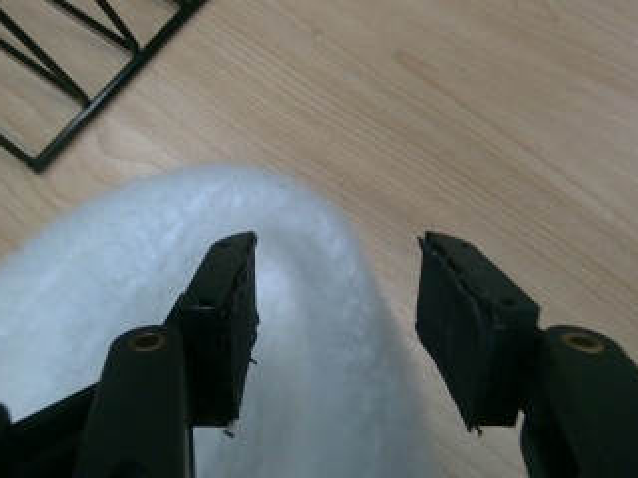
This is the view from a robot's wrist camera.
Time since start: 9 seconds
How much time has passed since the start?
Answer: 9 seconds
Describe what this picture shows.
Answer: A black two-jawed gripper is held over a fuzzy white item on a light wood-grain surface, with part of a black wire frame in the upper left corner.
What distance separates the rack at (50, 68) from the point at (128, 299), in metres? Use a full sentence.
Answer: The straight-line distance between the rack at (50, 68) and the point at (128, 299) is 0.106 m.
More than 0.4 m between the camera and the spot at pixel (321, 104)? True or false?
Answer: false
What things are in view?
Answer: White fuzzy item, black wire frame, gripper jaws, wooden surface
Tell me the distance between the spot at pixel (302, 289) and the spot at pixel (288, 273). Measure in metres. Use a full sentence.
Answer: A string stretched from the spot at pixel (302, 289) to the spot at pixel (288, 273) would measure 0.008 m.
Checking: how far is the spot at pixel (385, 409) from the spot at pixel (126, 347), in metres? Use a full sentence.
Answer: The 3D distance between the spot at pixel (385, 409) and the spot at pixel (126, 347) comes to 0.105 m.
